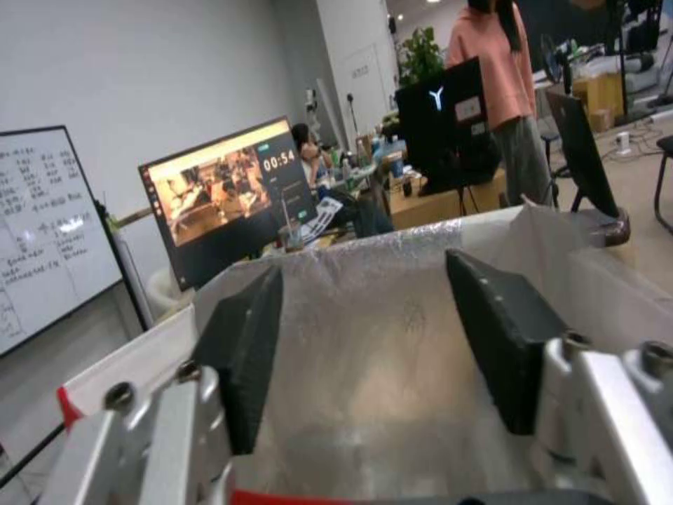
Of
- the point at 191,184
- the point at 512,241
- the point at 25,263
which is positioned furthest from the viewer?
the point at 25,263

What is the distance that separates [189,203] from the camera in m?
1.28

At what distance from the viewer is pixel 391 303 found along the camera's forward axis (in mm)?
282

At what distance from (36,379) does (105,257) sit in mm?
700

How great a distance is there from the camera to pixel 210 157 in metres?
1.30

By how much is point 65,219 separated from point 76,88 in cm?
75.1

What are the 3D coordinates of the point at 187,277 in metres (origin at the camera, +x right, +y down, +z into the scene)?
(-0.554, 0.061, 1.296)

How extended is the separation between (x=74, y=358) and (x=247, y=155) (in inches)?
76.90

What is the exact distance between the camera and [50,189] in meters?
2.14

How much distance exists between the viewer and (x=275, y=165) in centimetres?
139.0

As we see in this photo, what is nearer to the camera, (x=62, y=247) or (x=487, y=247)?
(x=487, y=247)

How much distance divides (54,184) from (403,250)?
266.9cm

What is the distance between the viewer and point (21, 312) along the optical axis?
1.93 metres

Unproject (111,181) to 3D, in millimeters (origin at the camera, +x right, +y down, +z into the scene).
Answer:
(-1684, -425, 2583)

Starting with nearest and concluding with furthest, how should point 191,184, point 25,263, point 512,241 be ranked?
point 512,241 → point 191,184 → point 25,263

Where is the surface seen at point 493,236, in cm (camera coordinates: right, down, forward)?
(11.9, -1.1, 25.3)

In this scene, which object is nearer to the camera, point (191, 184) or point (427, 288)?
point (427, 288)

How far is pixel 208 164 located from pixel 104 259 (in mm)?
1672

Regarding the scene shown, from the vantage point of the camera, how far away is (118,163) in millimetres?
2646

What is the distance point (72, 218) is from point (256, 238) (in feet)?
5.53

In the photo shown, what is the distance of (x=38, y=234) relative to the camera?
2.06 m

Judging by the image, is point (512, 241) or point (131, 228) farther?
point (131, 228)

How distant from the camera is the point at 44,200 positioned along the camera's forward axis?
210.9cm
